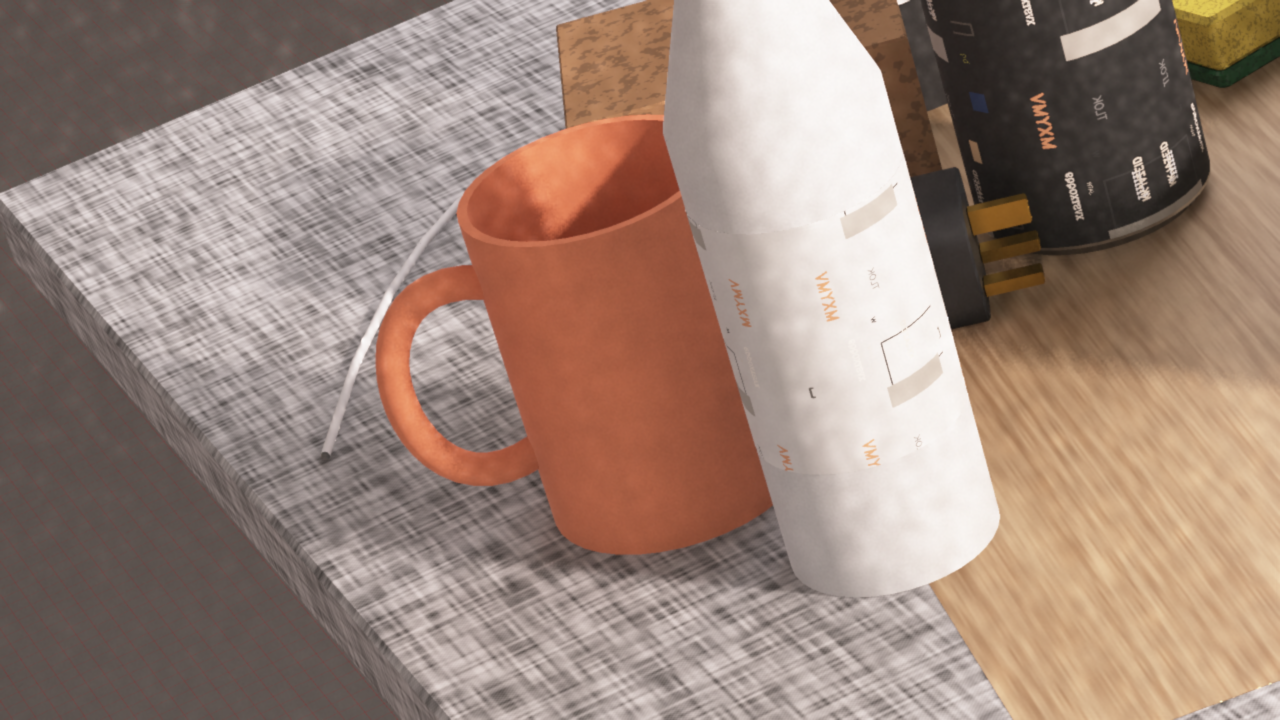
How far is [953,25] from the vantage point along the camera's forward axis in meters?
1.342

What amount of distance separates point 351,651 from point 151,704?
182.6 centimetres

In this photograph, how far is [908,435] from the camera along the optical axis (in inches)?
47.40

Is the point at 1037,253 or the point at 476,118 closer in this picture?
the point at 1037,253

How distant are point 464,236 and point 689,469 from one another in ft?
0.300

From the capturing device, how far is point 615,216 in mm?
1309

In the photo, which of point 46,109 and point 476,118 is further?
point 46,109

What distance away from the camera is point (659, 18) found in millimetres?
1433

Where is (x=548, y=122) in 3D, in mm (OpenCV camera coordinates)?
(-32, -83, 1561)

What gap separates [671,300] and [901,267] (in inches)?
3.27

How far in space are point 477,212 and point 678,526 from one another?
107 millimetres

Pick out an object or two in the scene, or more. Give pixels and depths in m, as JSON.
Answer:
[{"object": "mug", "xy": [592, 345], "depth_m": 1.247}]

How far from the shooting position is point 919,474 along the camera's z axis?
121.0 centimetres

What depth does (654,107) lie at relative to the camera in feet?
4.515

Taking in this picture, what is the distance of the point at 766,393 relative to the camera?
1204 millimetres

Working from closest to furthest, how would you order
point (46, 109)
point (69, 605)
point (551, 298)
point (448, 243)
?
point (551, 298) < point (448, 243) < point (69, 605) < point (46, 109)

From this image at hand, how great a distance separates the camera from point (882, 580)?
1222mm

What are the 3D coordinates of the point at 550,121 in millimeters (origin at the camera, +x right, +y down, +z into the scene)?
(-31, -83, 1562)
